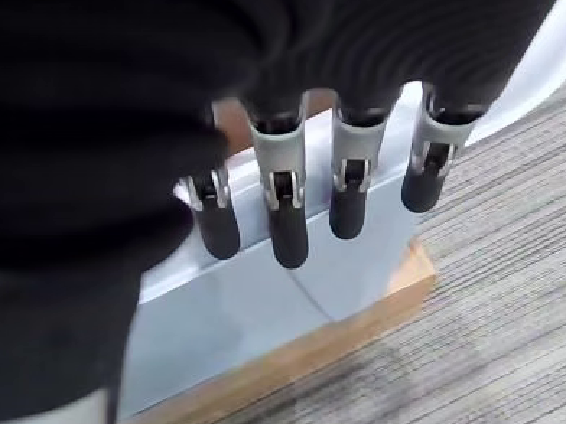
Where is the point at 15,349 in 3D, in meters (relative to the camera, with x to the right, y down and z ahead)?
(-0.038, 0.020, 0.063)

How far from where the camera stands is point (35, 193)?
5.6cm

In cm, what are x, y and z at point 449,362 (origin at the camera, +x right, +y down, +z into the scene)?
(21.8, 19.6, 56.9)

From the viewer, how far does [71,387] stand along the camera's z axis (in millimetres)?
73

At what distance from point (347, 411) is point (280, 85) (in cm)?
54.6

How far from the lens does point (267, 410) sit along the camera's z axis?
1.845ft

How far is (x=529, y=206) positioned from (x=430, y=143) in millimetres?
573

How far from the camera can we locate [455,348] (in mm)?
576

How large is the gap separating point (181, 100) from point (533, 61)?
0.192 metres

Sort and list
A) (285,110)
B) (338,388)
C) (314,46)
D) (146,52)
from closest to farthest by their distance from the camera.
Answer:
(146,52) < (314,46) < (285,110) < (338,388)

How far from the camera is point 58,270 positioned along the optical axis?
0.061m

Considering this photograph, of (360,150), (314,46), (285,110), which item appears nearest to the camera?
(314,46)

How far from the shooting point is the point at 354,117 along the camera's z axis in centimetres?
10.9

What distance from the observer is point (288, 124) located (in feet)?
0.412

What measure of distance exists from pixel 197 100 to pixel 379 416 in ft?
1.876

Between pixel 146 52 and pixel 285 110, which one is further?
pixel 285 110

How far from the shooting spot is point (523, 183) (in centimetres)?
65.2

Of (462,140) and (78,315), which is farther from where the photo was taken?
(462,140)

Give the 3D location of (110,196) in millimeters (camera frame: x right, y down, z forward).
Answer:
(-24, -2, 64)

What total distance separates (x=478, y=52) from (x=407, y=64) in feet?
0.041

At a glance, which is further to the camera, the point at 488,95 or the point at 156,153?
the point at 488,95

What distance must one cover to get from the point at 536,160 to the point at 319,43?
68.5 cm

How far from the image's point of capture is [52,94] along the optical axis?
54 millimetres
